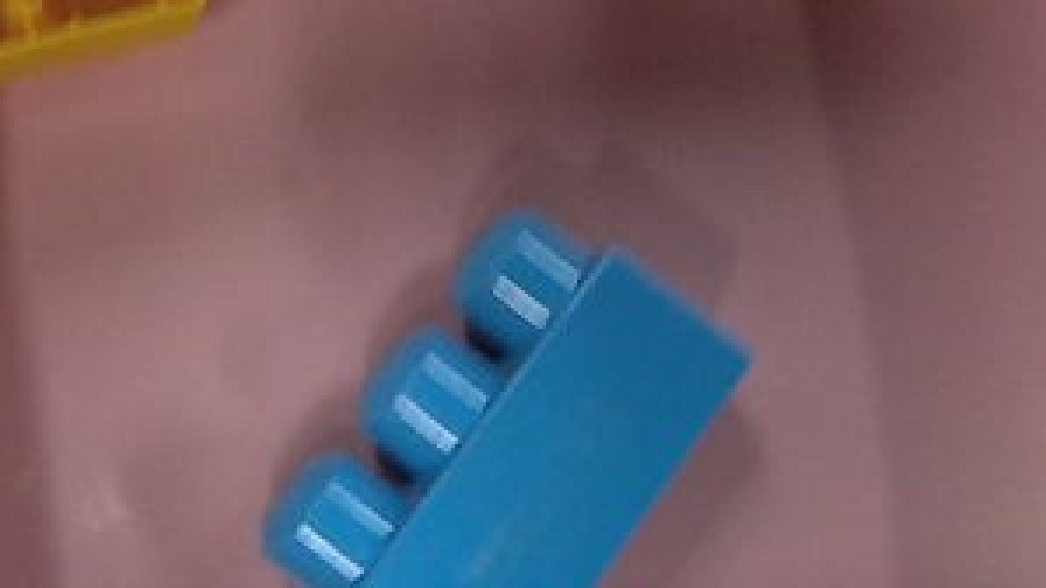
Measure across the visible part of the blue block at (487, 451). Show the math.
Physical size ~ 5.9 cm
Opposite edges: (382, 371), (619, 551)
Apparent size = sqrt((619 - 382)**2 + (551 - 371)**2) = 298 px
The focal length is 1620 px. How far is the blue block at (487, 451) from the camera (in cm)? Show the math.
Depth = focal length * physical size / apparent size = 1620 * 5.9 / 298 = 32.1 cm
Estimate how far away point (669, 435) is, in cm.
32.9
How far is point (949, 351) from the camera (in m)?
0.379
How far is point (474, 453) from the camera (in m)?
0.320
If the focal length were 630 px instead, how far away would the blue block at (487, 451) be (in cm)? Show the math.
Depth = focal length * physical size / apparent size = 630 * 5.9 / 298 = 12.5 cm
